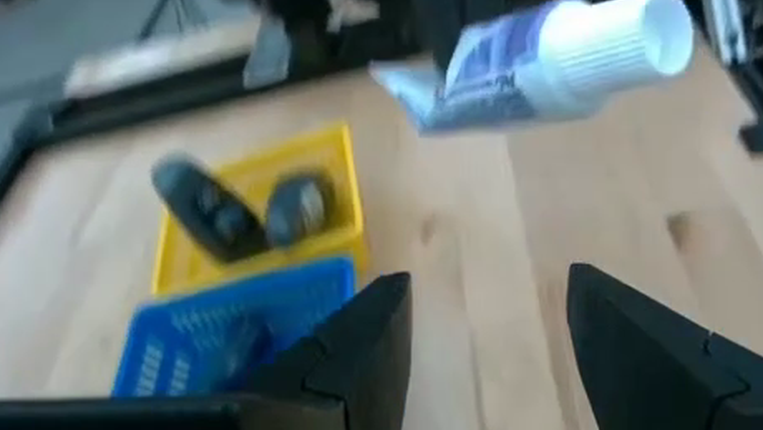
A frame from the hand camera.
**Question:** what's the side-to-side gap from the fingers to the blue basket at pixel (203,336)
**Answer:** 6.8 inches left

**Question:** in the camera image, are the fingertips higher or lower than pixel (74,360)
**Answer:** higher

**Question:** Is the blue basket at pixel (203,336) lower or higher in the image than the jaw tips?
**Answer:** lower

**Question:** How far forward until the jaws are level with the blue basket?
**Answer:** approximately 8.5 inches

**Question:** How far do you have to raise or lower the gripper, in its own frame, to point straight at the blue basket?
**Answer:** 6.5 inches down

